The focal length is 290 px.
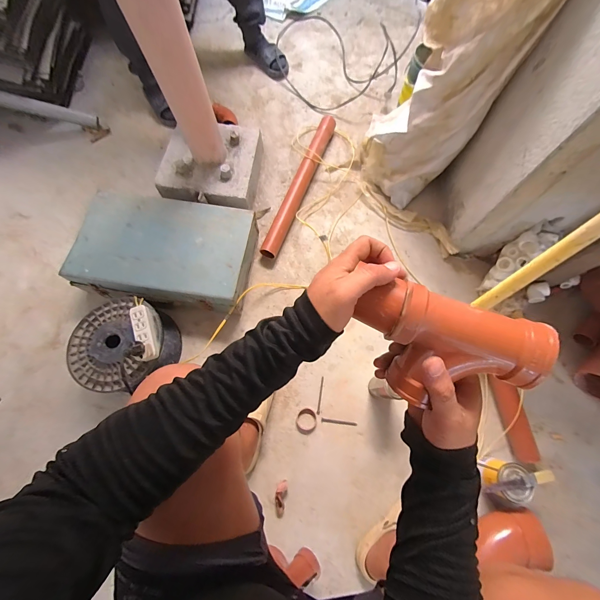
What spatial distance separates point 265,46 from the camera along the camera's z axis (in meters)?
1.20

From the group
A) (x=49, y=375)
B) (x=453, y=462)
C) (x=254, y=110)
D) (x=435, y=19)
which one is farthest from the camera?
(x=254, y=110)

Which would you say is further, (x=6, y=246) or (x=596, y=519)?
(x=6, y=246)

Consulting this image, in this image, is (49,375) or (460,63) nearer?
(460,63)

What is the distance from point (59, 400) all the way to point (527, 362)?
1.10 m

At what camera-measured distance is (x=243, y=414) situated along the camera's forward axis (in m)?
0.29

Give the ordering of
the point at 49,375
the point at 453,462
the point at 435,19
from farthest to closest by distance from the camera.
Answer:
the point at 49,375 > the point at 435,19 > the point at 453,462

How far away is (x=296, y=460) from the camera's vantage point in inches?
30.60

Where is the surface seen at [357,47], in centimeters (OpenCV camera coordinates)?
(25.8, -113.8, 130.0)

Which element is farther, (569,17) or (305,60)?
(305,60)

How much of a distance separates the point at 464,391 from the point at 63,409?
1.06m

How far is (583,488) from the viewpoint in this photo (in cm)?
76.7

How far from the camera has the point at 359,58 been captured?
1.27 meters

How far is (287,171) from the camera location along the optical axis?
109.1cm

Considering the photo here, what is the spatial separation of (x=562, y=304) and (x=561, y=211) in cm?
30.3

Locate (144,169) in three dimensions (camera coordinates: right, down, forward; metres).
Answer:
(-0.588, -0.496, 1.093)

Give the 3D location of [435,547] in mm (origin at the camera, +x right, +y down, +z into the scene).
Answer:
(138, 252, 293)

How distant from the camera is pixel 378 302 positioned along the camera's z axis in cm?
27.1

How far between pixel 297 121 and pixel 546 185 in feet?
2.90

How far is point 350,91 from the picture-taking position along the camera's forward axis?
1215 mm

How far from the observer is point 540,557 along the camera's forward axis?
24.11 inches

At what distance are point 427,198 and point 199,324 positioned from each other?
912 millimetres

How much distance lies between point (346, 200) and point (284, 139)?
35.7cm
